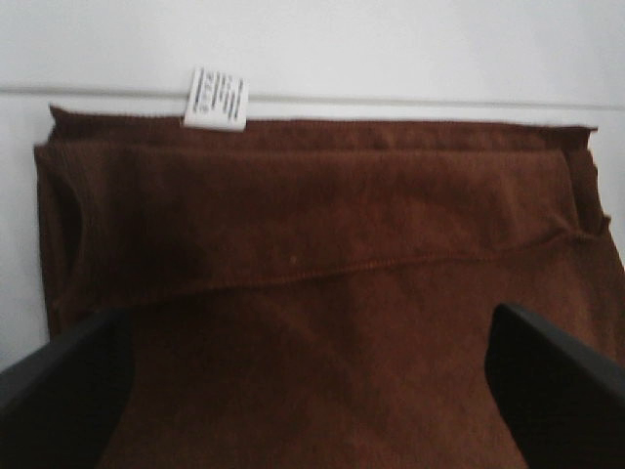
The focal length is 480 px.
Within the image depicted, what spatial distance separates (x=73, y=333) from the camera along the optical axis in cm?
10.1

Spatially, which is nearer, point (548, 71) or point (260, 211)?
point (260, 211)

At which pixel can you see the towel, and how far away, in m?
(322, 294), 0.218 m

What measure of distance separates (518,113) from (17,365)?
0.313 m

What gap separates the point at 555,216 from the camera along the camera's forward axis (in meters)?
0.305

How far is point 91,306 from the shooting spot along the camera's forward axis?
175mm

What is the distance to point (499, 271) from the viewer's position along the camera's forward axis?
0.271m

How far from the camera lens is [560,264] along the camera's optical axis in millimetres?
295

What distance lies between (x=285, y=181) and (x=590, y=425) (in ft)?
0.537

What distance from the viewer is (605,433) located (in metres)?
0.078

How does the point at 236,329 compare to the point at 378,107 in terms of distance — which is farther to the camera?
the point at 378,107

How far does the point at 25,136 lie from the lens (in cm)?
18.3

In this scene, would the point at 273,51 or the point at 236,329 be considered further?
the point at 273,51

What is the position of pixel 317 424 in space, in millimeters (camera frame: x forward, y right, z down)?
(200, 3, 87)

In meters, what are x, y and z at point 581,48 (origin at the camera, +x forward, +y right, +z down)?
(0.378, 0.210, -0.128)

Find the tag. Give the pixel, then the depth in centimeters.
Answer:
(216, 98), 21.9 centimeters

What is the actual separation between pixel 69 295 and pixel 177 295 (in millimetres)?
37

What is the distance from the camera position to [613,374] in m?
0.086

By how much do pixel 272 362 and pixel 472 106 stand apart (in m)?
0.200
